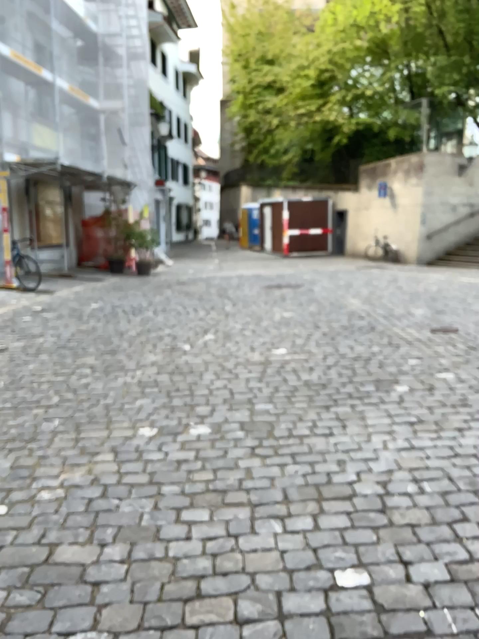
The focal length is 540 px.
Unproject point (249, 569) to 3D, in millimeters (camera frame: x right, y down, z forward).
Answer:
(35, 982, 2096)

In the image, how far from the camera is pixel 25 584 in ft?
6.85

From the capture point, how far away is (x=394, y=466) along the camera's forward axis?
286cm

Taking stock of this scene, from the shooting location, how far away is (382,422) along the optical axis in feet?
11.3

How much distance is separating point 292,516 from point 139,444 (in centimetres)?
120

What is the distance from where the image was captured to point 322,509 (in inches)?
97.8

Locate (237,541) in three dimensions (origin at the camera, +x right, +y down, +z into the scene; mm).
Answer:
(-15, 947, 2271)

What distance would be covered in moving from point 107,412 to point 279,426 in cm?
127

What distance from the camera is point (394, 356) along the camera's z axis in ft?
15.9

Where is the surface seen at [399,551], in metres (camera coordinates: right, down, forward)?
(0.64, 0.94, 2.16)

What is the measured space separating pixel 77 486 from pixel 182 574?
96cm

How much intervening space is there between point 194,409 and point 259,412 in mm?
469

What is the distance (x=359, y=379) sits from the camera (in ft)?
14.2

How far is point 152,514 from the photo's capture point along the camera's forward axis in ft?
8.23

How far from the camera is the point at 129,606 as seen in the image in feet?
6.32

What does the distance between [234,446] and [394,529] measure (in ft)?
3.73

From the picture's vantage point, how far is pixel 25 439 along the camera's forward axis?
11.3 feet
